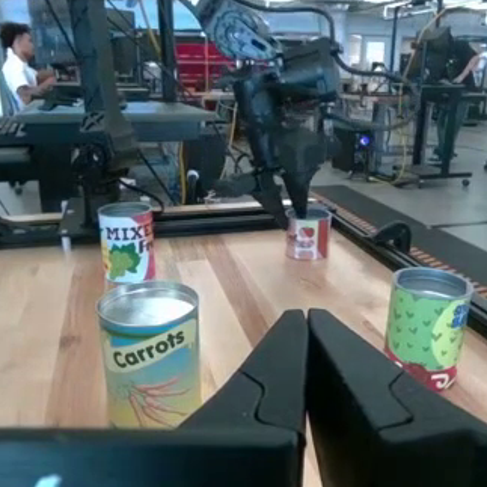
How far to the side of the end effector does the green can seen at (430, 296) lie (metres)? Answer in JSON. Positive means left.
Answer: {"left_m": -0.122}
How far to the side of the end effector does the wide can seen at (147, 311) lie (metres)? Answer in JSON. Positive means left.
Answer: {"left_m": 0.082}
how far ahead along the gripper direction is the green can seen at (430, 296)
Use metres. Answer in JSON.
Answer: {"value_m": 0.243}
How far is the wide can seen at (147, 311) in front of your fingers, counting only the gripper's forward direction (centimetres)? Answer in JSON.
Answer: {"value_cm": 19.0}
